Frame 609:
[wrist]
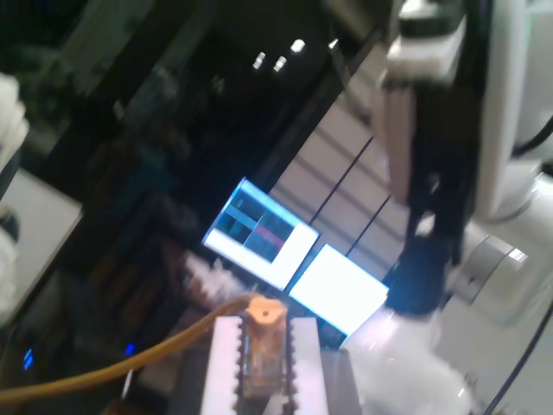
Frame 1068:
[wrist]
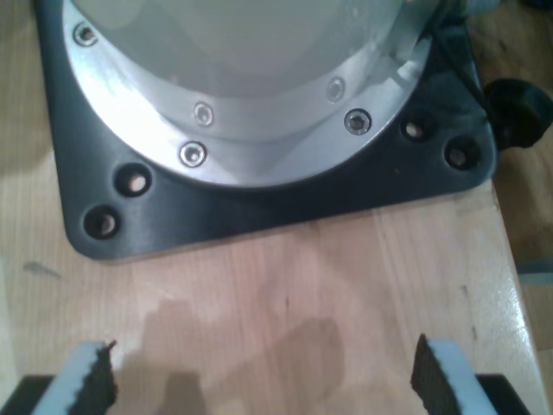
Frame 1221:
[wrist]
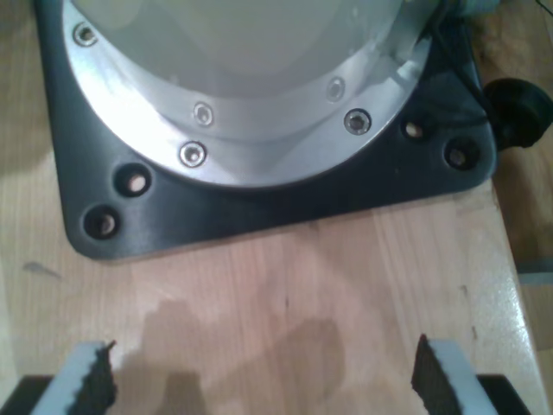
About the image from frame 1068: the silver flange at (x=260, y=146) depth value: 0.17 meters
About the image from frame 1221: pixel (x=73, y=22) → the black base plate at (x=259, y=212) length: 0.09 meters
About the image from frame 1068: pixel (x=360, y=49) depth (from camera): 0.14 meters
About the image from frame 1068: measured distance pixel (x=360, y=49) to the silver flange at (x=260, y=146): 0.05 meters
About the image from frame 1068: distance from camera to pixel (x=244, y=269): 0.18 meters
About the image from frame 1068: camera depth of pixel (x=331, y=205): 0.18 meters
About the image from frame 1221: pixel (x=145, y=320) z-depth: 0.18 meters
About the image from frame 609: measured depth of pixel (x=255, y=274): 2.91 meters
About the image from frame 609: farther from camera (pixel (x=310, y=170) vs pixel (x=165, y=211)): pixel (x=310, y=170)
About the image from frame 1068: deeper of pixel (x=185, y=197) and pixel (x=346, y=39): pixel (x=185, y=197)
